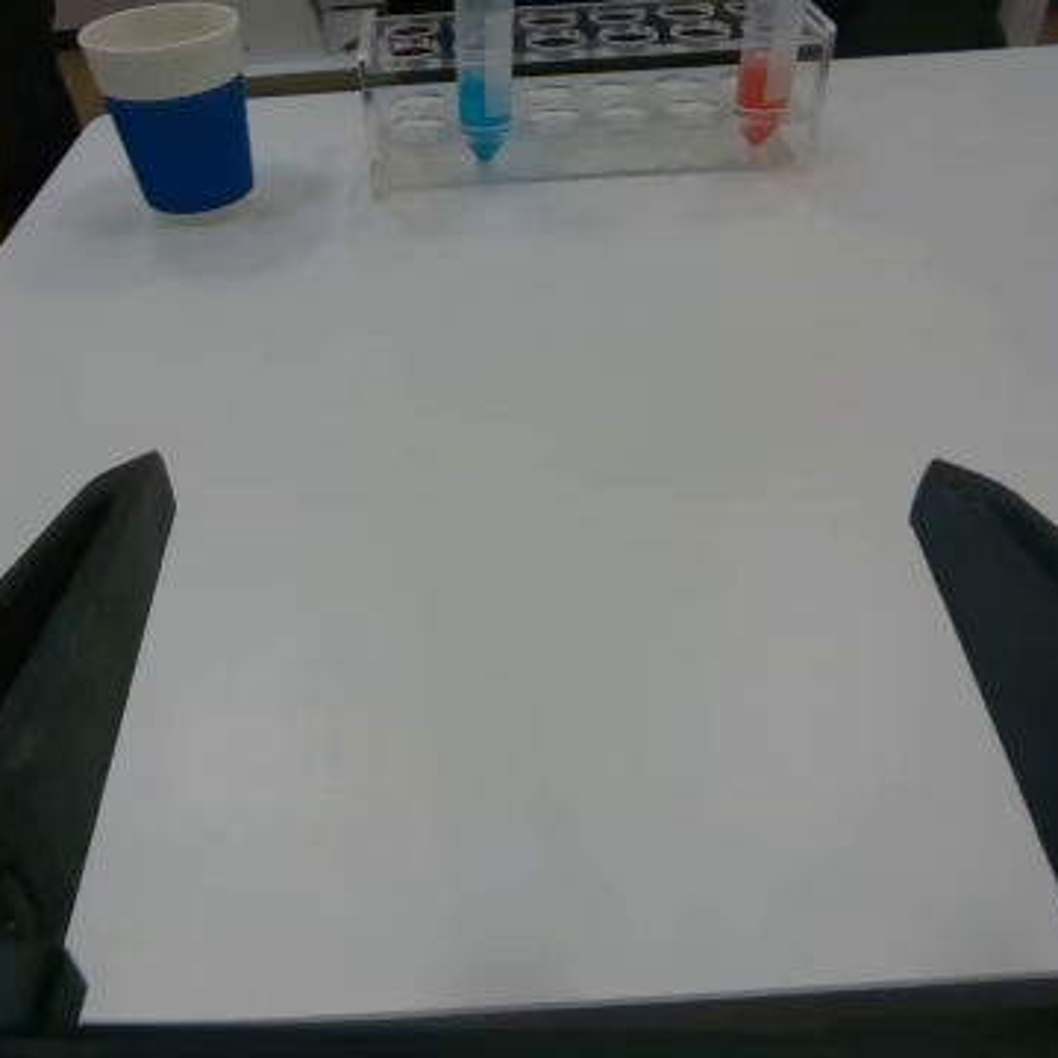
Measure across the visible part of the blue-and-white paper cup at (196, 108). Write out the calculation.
Physical size ≈ 6.6 cm
Edges: (112, 117), (246, 103)
Size in the image = sqrt((246 - 112)^2 + (117 - 103)^2) = 135 px
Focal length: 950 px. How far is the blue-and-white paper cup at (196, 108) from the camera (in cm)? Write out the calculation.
Depth = focal length * physical size / size in the image = 950 * 6.6 / 135 = 46.4 cm
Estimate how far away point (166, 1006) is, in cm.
21.4
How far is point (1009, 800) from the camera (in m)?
0.240
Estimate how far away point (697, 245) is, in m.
0.457
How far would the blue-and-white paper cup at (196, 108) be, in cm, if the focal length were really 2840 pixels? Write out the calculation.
Depth = focal length * physical size / size in the image = 2840 * 6.6 / 135 = 138.8 cm
